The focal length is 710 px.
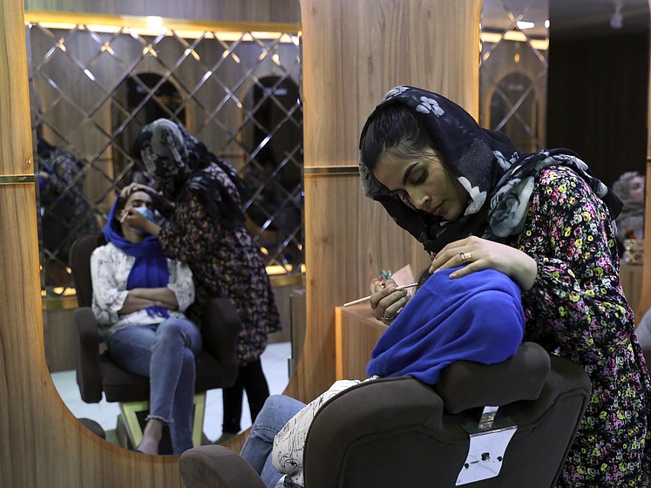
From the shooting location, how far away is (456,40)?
9.24 feet

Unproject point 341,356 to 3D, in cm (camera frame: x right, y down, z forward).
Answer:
(6, 44, 277)

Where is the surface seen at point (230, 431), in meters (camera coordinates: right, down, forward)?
(-0.35, 0.69, 2.64)

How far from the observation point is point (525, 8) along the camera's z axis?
295 cm

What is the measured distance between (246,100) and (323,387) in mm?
1147

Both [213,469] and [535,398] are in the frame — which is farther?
[213,469]

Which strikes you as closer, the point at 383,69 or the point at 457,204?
the point at 457,204

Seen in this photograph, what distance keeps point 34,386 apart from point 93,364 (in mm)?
203

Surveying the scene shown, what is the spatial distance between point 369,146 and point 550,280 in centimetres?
49

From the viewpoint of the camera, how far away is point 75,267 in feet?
7.71

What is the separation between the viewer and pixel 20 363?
2340 millimetres

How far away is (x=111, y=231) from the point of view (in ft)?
7.89

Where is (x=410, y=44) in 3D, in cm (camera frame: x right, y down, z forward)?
(32, -76, 273)

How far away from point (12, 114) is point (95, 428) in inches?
42.7

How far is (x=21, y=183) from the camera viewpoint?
2.27 m

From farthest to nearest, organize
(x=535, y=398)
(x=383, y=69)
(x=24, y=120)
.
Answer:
(x=383, y=69)
(x=24, y=120)
(x=535, y=398)

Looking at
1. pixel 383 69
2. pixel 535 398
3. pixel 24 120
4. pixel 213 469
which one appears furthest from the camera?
pixel 383 69

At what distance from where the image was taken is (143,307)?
2.47 metres

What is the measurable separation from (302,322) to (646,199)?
71.4 inches

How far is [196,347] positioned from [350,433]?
152 cm

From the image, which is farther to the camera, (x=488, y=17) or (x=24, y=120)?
(x=488, y=17)

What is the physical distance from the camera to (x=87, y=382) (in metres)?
2.40

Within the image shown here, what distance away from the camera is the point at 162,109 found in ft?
7.96
